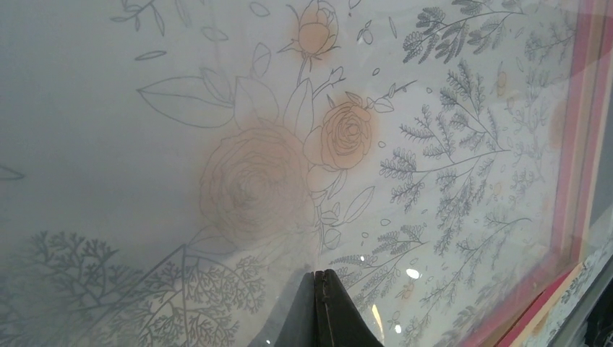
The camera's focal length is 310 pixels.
The point at column 481, row 319 farther than the point at column 166, row 50 by? approx. 5.8 inches
The point at column 248, row 100 from the point at column 166, row 50, distance? approx. 1.0 inches
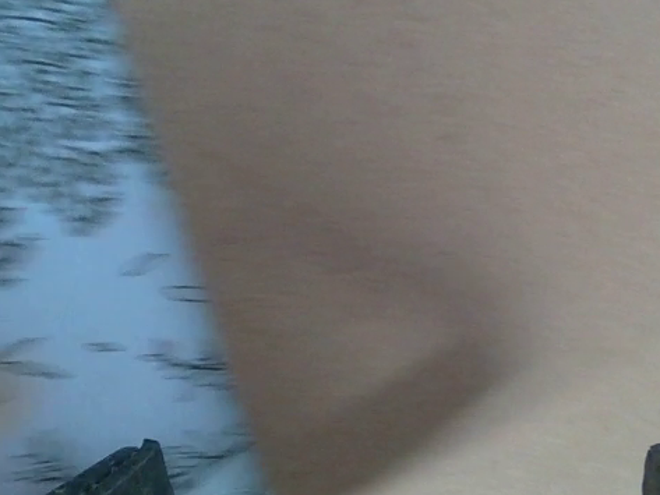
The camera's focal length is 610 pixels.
The point at column 24, row 455 from the point at column 190, row 257, distance? approx. 1.5 inches
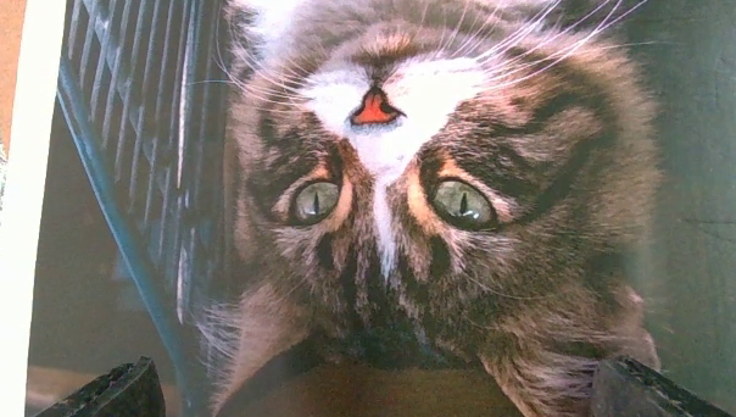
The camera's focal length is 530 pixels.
The point at column 204, row 121 from the point at column 362, row 187, distance? approx. 2.0 inches
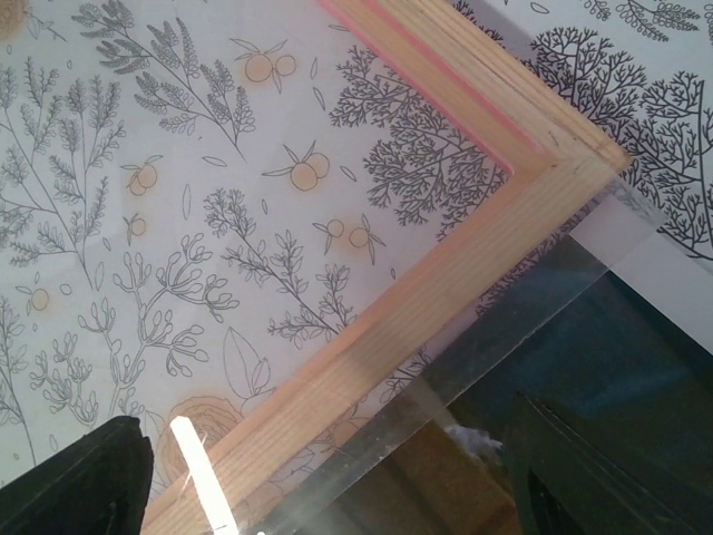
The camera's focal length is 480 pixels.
The point at column 619, row 453 from the point at column 695, row 213, distance? approx. 4.1 inches
